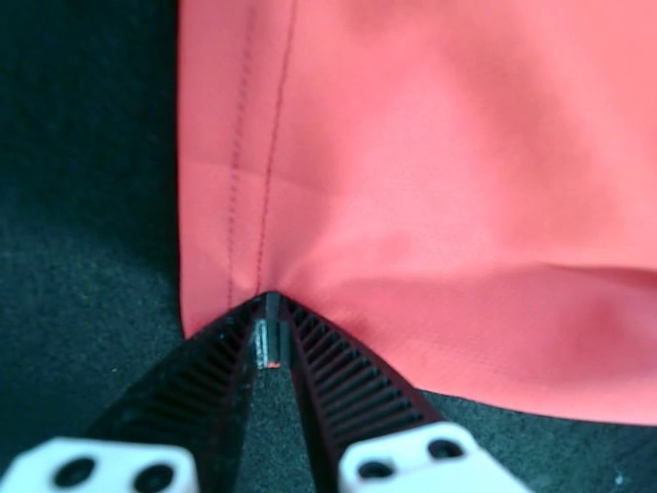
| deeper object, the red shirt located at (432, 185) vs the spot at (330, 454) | The red shirt located at (432, 185). |
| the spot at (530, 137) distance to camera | 12.2 cm. |
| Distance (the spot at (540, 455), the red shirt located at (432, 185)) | 10.6 cm. |
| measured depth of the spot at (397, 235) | 13.0 cm. |
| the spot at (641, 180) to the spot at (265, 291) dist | 10.6 cm. |
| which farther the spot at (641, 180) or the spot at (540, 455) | The spot at (540, 455). |
